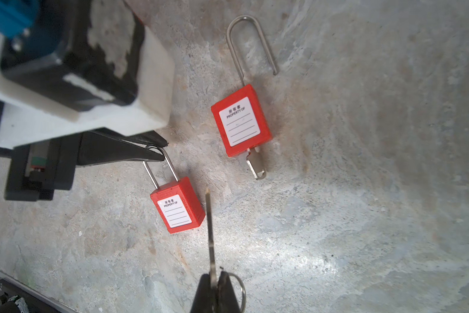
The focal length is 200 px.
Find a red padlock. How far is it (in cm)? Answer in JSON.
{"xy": [175, 200], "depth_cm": 20.0}
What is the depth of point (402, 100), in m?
0.139
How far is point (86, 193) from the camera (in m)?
0.288
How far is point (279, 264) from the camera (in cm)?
18.5
